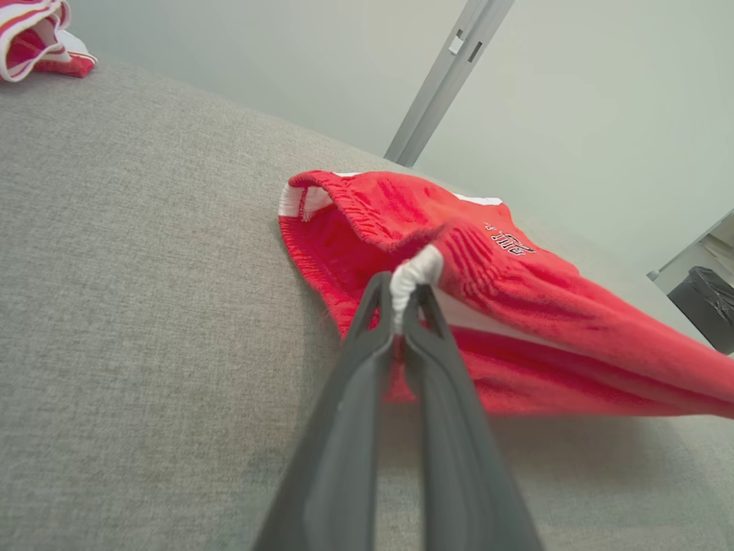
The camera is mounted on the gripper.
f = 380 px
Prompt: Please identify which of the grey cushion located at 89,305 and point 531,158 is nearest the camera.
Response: The grey cushion located at 89,305

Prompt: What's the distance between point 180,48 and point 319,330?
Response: Approximately 23.0 inches

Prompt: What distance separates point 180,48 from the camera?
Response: Approximately 22.2 inches

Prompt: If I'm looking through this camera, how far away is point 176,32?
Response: Approximately 21.6 inches

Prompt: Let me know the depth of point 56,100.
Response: Approximately 9.3 inches

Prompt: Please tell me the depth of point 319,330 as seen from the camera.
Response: Approximately 7.9 inches

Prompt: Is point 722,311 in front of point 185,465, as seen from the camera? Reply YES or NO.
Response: NO

